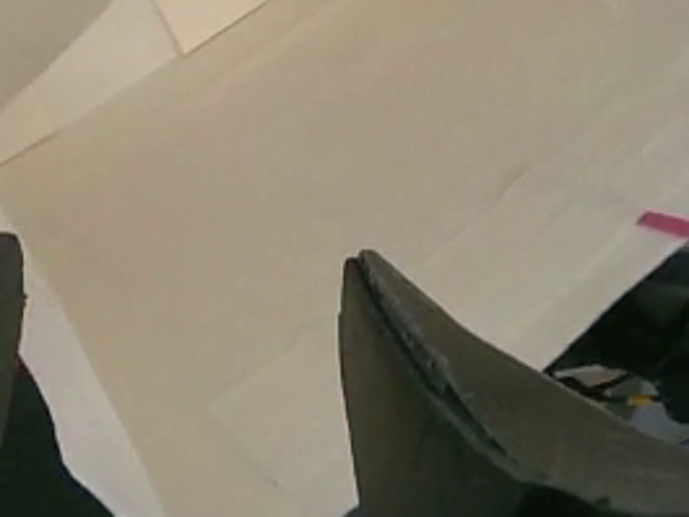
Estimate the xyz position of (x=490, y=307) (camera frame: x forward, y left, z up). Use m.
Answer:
(0.271, -0.036, -0.012)

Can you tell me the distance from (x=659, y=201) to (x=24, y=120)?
0.812 feet

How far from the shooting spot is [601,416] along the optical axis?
0.289 feet

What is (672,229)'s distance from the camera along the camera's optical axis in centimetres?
26.9

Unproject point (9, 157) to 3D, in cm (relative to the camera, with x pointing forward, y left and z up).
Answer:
(40.0, 13.6, 4.0)

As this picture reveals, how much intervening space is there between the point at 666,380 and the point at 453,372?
0.523 metres

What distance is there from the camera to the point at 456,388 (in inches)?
3.62

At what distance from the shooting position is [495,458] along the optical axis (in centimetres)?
7.5

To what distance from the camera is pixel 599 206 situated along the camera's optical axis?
0.933 feet

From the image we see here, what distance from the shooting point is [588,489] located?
0.212ft

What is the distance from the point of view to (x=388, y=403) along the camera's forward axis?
0.108m

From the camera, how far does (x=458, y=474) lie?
0.262ft

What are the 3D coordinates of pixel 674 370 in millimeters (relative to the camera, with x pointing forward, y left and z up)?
(581, -174, -58)

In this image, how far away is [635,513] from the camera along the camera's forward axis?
49 mm
